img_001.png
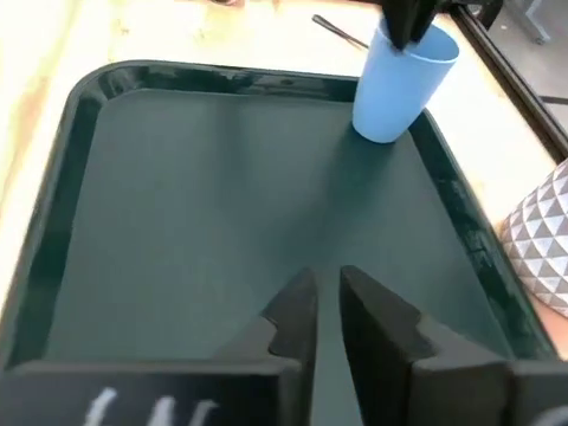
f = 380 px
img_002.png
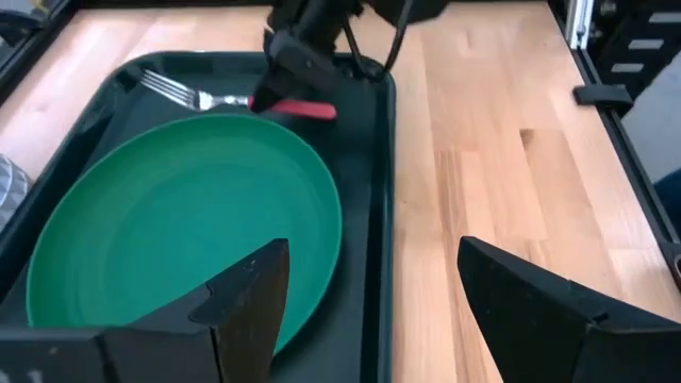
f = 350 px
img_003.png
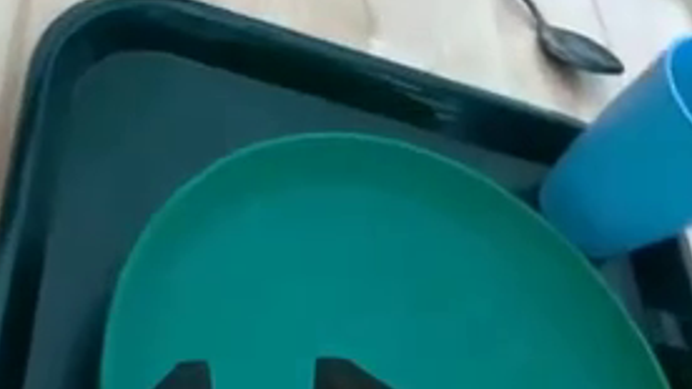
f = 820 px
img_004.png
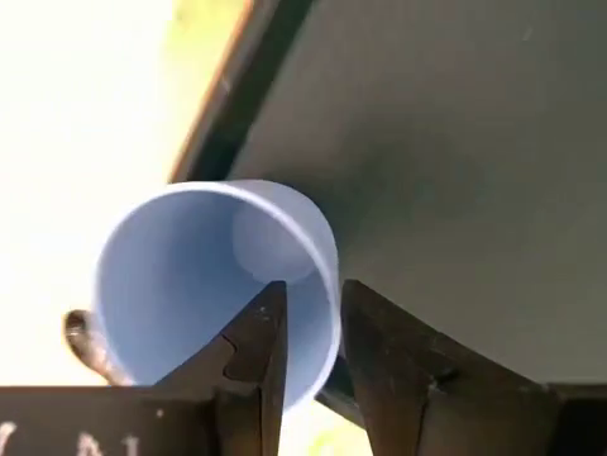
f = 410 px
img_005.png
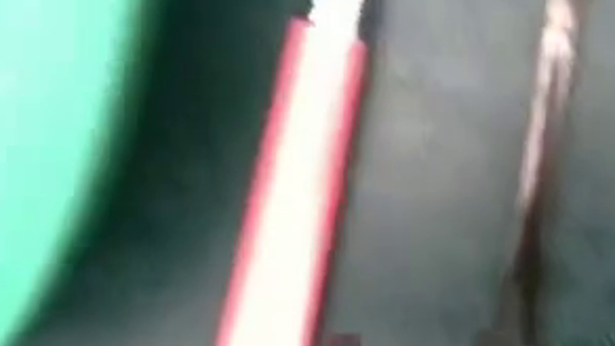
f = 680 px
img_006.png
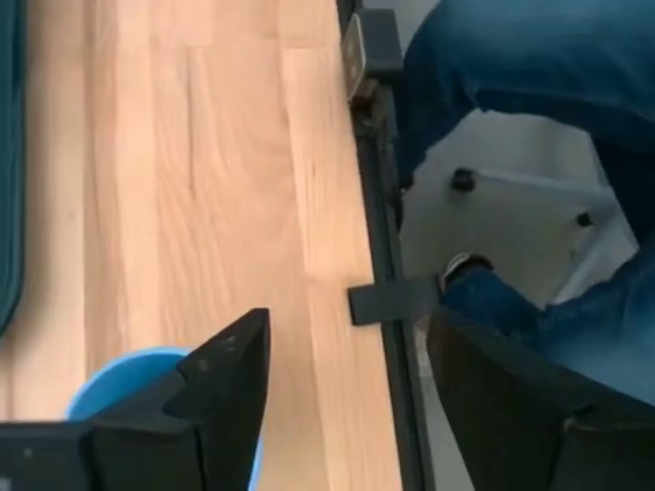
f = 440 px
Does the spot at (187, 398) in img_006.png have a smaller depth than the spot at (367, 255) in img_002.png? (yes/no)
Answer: yes
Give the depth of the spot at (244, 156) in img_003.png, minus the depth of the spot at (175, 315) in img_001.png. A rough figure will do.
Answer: 8 centimeters
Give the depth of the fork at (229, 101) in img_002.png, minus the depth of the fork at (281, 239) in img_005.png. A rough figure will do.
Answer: 30 centimeters
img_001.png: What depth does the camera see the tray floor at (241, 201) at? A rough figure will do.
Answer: 31 centimeters
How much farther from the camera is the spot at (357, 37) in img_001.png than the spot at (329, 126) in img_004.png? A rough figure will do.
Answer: 30 centimeters
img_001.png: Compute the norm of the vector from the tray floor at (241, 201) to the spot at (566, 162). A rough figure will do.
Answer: 25 centimeters
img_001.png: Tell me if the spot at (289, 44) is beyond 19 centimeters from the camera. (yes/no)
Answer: yes
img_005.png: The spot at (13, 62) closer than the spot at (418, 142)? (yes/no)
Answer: no
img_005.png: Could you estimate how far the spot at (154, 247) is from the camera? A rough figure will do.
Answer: 15 centimeters
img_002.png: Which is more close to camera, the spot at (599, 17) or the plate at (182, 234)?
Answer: the plate at (182, 234)
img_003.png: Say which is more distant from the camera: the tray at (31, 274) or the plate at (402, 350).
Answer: the plate
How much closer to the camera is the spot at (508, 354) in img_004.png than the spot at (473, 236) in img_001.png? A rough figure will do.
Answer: 10 centimeters
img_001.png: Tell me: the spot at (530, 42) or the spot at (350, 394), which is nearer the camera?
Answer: the spot at (350, 394)
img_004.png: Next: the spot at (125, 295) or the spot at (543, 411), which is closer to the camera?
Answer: the spot at (543, 411)
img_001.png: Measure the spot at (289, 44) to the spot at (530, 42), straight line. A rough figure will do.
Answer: 287 centimeters
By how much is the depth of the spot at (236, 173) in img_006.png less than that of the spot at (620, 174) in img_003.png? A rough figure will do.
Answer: 10 centimeters
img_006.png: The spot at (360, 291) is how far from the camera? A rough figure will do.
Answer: 29 centimeters
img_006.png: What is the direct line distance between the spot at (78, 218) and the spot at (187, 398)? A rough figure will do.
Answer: 27 centimeters
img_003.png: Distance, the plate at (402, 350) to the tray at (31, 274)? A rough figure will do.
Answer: 16 centimeters
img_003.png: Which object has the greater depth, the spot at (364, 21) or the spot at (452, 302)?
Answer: the spot at (364, 21)
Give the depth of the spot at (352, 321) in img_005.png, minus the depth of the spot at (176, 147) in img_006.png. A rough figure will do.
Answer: -17 centimeters
